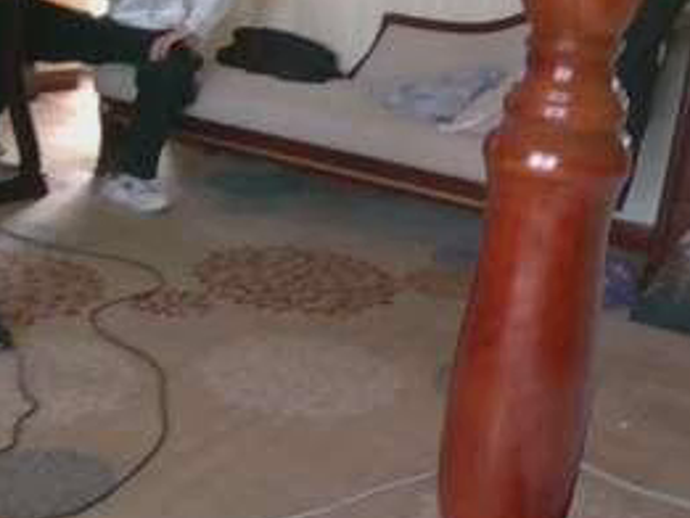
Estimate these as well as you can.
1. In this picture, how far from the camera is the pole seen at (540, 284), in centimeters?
Depth: 63.6 centimeters.
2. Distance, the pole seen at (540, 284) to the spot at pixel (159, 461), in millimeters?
The distance is about 1403 millimeters.
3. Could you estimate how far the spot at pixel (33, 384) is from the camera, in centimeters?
About 217.1 centimeters from the camera.
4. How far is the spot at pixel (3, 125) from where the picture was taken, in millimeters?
3751 millimeters, roughly.
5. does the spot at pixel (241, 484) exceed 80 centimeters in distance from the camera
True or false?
true
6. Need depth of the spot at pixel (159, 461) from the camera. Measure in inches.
The spot at pixel (159, 461) sits about 75.4 inches away.
